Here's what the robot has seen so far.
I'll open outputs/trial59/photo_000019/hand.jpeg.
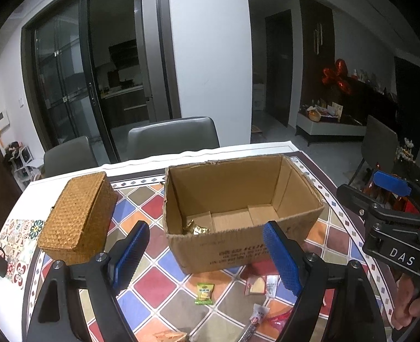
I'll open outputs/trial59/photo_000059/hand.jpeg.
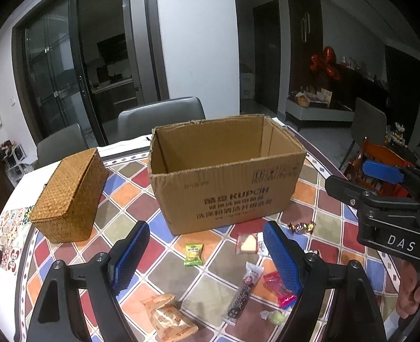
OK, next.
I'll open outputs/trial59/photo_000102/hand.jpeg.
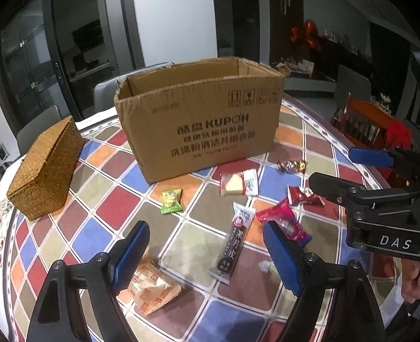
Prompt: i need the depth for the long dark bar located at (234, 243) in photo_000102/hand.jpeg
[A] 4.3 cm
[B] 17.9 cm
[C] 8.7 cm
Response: [B]

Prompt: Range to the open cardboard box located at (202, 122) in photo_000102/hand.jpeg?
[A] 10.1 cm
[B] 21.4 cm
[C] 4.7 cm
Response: [B]

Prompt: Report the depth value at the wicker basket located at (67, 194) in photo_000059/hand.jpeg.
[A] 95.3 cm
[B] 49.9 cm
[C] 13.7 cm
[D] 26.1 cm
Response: [D]

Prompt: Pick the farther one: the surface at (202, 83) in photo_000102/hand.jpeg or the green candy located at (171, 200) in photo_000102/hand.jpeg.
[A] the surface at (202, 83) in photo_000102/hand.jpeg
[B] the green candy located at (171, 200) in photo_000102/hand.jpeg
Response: [B]

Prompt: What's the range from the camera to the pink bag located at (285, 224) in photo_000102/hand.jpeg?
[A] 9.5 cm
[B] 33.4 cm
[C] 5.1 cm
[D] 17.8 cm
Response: [D]

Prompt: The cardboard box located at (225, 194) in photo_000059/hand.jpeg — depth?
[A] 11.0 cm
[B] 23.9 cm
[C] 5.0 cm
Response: [B]

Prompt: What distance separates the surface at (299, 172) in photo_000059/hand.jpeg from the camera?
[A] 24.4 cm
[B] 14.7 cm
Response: [A]

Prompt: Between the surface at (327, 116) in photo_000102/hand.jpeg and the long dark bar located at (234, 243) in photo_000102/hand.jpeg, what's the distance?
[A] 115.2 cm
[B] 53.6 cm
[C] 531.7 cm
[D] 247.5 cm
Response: [D]

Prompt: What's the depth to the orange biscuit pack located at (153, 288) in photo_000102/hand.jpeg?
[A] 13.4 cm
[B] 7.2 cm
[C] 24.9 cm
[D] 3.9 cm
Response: [A]

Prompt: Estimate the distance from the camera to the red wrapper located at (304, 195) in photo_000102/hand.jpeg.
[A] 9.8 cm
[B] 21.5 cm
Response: [B]

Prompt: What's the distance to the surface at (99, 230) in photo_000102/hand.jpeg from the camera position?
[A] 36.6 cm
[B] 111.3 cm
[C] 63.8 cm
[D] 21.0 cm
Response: [D]

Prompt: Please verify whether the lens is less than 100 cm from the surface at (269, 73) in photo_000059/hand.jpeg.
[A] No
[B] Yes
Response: [A]

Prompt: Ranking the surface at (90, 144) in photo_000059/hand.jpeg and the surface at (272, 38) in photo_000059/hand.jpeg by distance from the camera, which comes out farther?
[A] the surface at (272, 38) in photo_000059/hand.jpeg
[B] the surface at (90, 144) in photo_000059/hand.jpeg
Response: [A]

